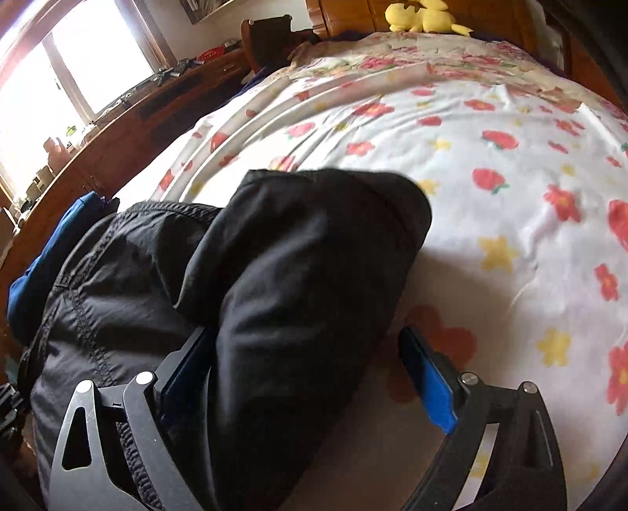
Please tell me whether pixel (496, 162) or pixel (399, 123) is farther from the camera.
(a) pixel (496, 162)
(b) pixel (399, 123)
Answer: b
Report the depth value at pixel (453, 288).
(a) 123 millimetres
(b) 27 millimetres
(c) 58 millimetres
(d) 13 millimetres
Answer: a
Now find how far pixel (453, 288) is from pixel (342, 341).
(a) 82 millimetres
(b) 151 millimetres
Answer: a
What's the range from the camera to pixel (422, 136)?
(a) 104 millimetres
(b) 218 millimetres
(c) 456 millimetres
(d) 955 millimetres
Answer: b
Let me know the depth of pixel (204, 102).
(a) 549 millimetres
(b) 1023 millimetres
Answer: b
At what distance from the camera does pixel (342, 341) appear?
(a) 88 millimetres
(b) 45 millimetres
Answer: a
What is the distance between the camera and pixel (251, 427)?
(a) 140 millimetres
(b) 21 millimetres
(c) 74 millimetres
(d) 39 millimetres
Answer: c
